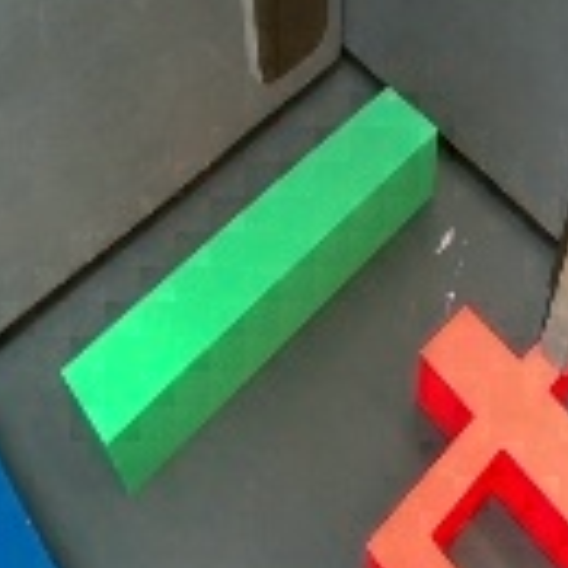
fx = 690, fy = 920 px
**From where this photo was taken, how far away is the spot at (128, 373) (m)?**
0.30 meters

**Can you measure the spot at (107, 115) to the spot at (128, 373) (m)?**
0.12 meters

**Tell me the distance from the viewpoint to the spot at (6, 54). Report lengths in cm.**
35 centimeters

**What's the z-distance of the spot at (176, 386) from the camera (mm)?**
299 millimeters

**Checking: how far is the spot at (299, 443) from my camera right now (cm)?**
31 centimeters

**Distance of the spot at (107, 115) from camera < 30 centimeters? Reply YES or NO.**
NO

